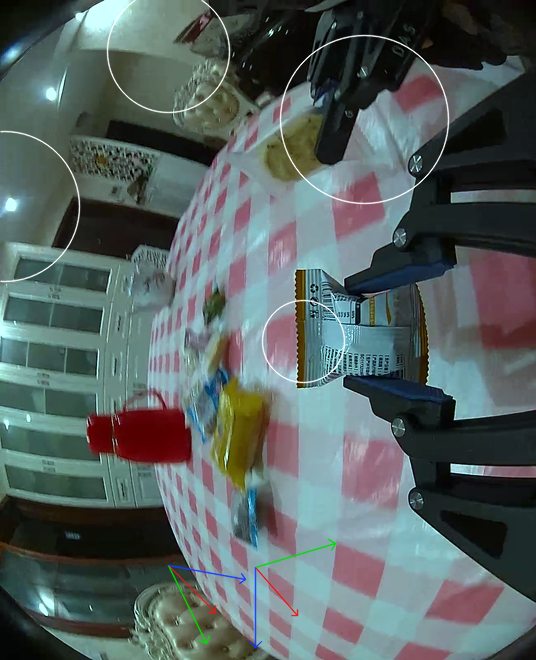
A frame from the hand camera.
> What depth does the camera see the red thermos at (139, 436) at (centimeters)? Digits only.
43.1
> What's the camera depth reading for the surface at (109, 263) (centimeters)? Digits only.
195.5
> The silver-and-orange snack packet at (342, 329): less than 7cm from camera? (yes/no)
no
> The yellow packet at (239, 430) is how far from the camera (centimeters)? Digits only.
26.1
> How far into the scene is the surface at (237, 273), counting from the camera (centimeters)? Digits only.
37.8
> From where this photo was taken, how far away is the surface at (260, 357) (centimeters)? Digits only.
30.0
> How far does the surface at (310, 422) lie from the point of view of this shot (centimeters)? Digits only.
22.4
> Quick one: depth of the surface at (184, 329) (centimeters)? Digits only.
58.5
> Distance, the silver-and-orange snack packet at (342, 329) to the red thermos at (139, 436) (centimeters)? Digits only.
49.9
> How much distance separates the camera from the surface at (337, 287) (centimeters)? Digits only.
11.5
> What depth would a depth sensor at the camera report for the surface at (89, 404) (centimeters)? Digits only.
168.0
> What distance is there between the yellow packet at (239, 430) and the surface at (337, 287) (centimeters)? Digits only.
20.7
